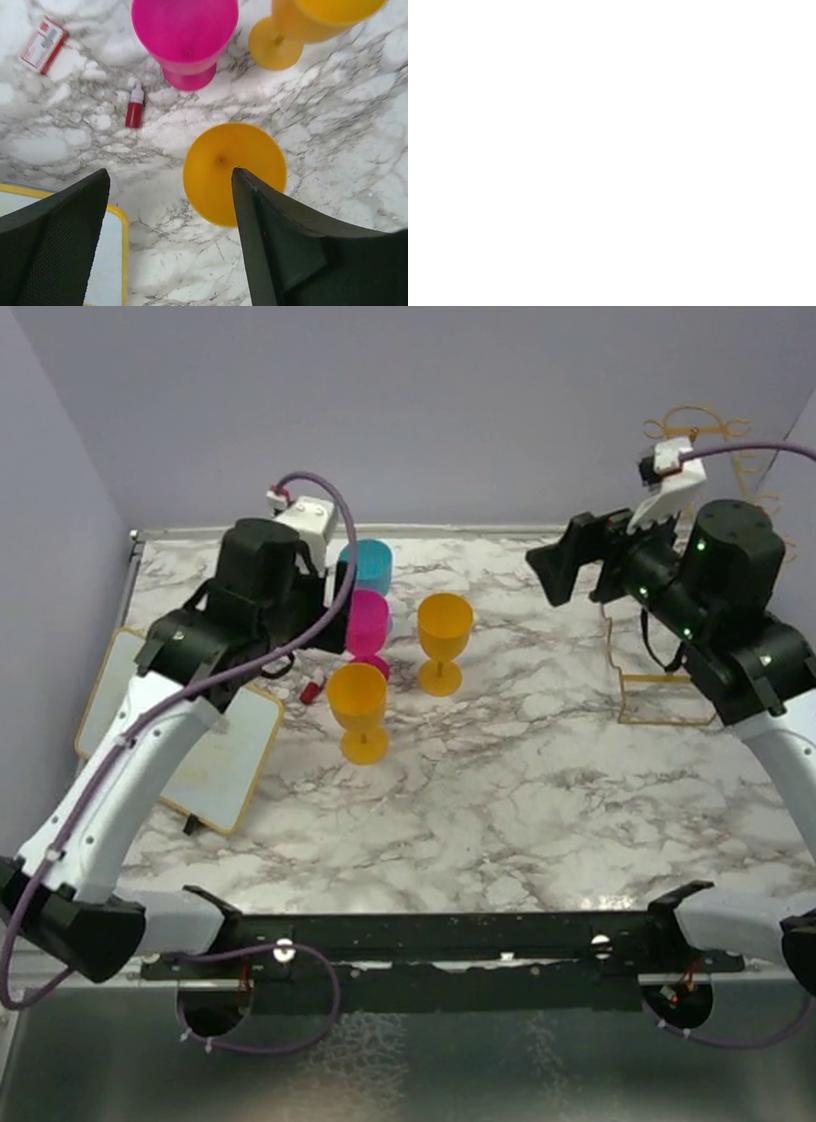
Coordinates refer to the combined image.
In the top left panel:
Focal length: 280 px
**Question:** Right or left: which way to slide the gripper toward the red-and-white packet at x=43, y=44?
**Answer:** Left.

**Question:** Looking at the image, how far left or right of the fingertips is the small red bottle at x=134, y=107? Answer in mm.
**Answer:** 57 mm left.

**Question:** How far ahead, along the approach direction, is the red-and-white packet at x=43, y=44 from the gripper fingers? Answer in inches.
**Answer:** Around 10.1 in.

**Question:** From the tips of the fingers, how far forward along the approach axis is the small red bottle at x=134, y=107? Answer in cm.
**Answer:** Around 18.5 cm.

